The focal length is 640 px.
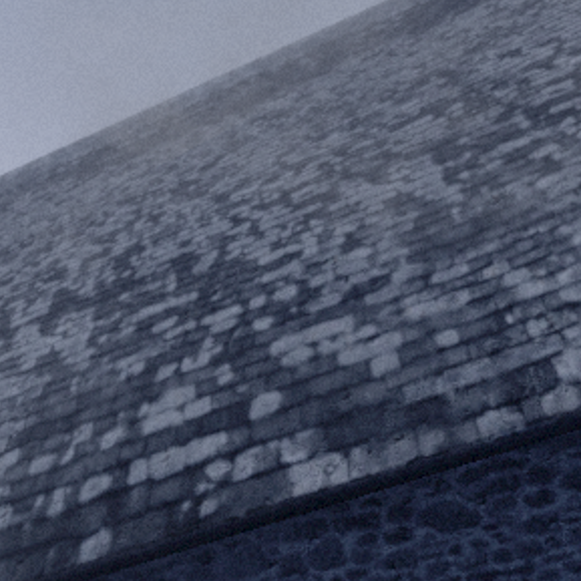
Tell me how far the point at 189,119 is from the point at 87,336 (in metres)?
5.36

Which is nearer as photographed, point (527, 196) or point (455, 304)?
point (455, 304)

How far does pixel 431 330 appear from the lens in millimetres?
5913

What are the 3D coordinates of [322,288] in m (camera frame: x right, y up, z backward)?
(0.38, 0.02, -7.07)

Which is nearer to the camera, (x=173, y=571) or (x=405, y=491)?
(x=405, y=491)

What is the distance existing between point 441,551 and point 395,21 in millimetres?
9089

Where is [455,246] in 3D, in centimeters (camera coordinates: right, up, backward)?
(175, 46, -657)

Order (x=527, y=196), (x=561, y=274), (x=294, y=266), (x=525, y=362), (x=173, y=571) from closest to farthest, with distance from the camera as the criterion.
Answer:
(x=525, y=362) < (x=561, y=274) < (x=173, y=571) < (x=527, y=196) < (x=294, y=266)

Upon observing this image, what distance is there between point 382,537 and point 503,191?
149 inches

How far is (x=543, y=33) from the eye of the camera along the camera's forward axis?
343 inches

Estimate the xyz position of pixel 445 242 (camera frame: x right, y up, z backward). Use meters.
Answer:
(1.67, 0.51, -6.69)

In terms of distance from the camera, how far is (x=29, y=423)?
7811mm

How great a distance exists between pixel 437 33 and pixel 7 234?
8.26 metres

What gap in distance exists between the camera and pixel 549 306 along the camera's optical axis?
17.8 ft

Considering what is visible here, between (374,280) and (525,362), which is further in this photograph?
(374,280)

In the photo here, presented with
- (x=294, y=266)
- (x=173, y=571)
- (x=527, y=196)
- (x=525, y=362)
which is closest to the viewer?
(x=525, y=362)

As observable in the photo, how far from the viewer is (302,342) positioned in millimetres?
6605

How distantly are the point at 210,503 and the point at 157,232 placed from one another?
4.92 m

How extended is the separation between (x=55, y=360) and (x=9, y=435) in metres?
1.04

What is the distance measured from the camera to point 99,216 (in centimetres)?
1098

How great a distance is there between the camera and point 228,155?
34.5 ft

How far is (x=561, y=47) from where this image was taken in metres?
8.24

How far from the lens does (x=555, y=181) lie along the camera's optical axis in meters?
6.49
